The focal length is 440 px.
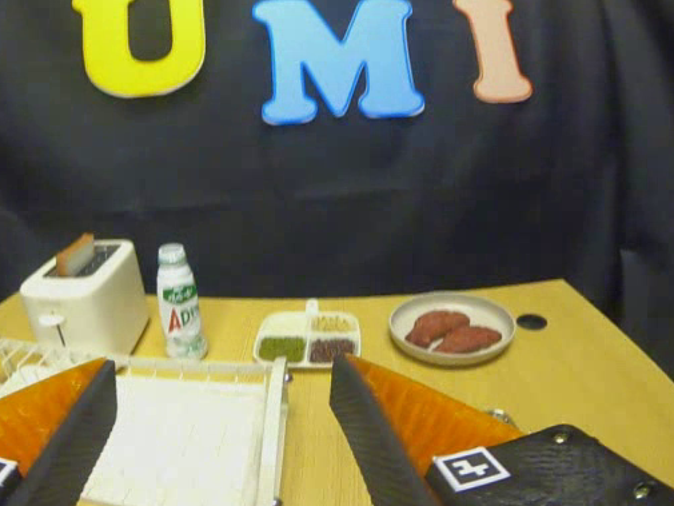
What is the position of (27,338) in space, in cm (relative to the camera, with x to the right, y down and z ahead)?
(-48.0, 17.9, 56.4)

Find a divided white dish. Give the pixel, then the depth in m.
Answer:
[306,341], 0.618 m

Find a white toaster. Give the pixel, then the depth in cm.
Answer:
[84, 298], 45.8 cm

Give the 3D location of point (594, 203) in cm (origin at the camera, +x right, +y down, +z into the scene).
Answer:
(67.5, -11.2, 98.1)

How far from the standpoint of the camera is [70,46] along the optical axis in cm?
73.2

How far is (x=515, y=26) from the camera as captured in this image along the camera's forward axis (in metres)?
0.89

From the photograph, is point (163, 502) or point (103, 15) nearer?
point (163, 502)

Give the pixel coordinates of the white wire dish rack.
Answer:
(194, 446)

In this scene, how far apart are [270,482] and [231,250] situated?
0.69 meters

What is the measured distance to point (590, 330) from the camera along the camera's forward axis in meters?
0.62

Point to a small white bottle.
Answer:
(180,301)

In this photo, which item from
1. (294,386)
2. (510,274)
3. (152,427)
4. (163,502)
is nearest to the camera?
(163,502)

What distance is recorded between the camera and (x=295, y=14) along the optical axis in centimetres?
80.7

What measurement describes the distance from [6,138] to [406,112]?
90.7 cm

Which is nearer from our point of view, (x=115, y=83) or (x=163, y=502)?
(x=163, y=502)

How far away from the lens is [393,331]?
0.62 meters

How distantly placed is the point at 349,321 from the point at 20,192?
78.4 centimetres

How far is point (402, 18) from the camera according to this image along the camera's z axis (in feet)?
2.77

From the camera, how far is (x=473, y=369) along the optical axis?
559 mm

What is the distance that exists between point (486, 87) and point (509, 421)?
2.656 feet

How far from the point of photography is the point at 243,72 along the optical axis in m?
0.82
